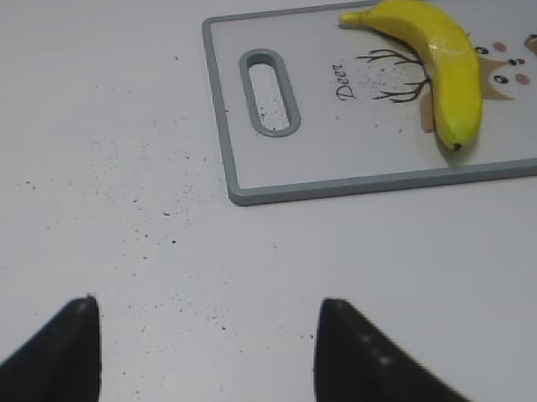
the cutting board seen at (323,110) forward distance from tips along the gripper's pointing direction (cm): 35.3
